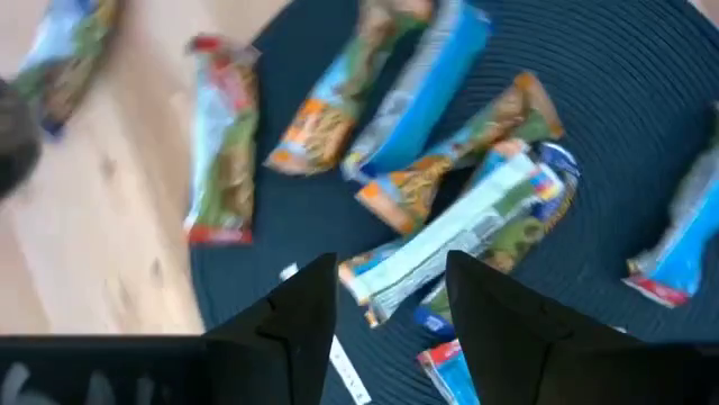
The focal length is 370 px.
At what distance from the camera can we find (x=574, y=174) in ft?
0.70

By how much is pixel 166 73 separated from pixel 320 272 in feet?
0.72

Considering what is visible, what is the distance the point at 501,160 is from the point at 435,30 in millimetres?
86

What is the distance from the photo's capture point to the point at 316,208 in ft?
0.76

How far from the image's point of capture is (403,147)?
21.2 centimetres

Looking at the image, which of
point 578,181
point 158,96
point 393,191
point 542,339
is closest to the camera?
point 542,339

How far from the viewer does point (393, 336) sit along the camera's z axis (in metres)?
0.23

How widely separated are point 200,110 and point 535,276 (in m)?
0.23

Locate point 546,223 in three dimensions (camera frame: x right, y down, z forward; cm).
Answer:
(10.3, 1.0, 20.1)

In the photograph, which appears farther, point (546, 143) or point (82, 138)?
point (82, 138)

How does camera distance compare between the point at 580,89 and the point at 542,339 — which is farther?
the point at 580,89

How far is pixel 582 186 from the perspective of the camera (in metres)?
0.22

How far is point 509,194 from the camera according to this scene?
19.8 centimetres

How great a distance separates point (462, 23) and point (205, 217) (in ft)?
0.62

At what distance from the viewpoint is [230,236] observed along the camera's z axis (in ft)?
0.72

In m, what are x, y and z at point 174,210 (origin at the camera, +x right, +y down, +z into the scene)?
(-0.122, 0.003, 0.237)

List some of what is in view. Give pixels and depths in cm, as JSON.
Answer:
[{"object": "dark woven mat", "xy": [629, 125], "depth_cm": 22.3}]

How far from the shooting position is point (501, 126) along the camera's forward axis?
8.15 inches
